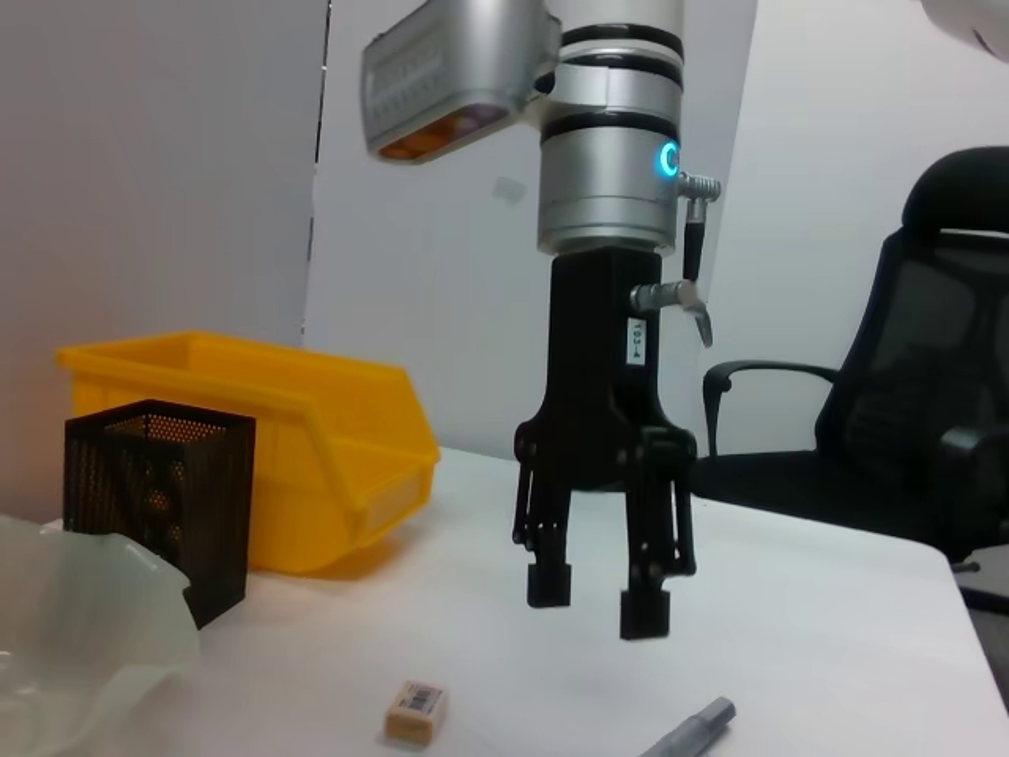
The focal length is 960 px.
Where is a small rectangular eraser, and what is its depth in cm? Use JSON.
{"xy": [418, 710], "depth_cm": 43.9}
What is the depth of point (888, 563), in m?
0.756
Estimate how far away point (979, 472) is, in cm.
188.4
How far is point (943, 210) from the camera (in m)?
2.146
